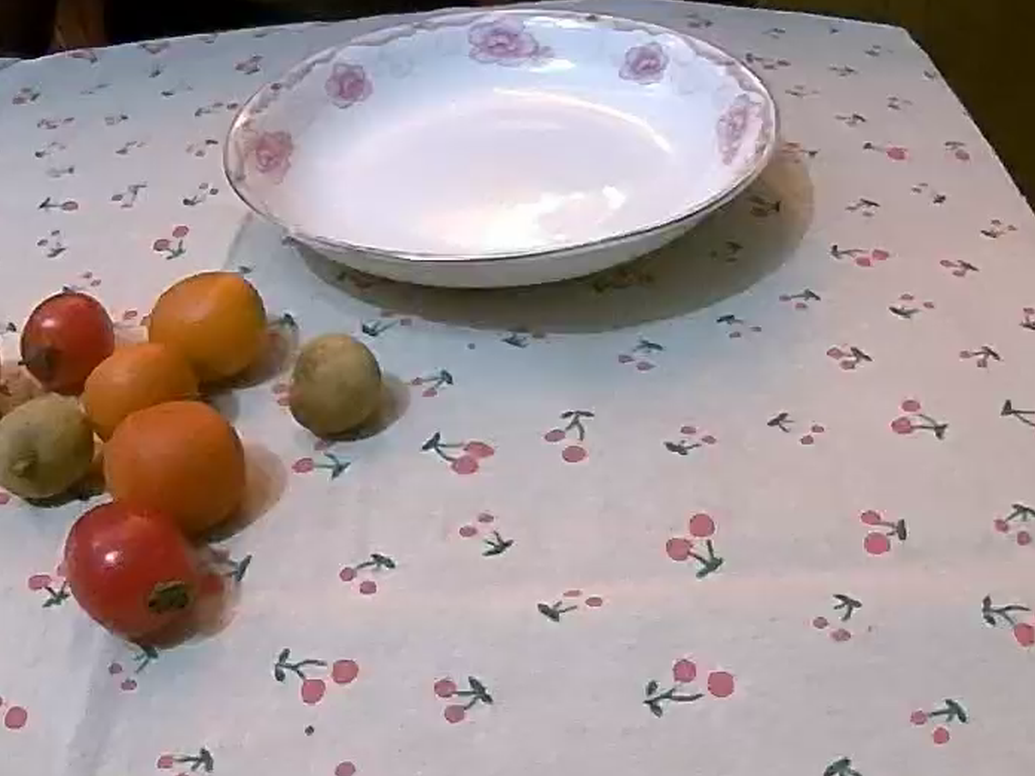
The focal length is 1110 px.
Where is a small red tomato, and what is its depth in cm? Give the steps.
Position in the image: (134, 570)
Edge pixels: (86, 613), (175, 524)
Apparent size = sqrt((175 - 86)**2 + (613 - 524)**2) = 126 px
Physical size ~ 2.8 cm
Distance = focal length * physical size / apparent size = 1110 * 2.8 / 126 = 24.7 cm
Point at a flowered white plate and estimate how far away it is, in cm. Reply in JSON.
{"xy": [448, 147], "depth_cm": 37.8}
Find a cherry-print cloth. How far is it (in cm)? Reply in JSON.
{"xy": [771, 516], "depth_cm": 25.9}
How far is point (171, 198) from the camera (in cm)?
38.4
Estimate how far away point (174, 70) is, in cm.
46.5
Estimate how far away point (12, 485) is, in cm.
26.9
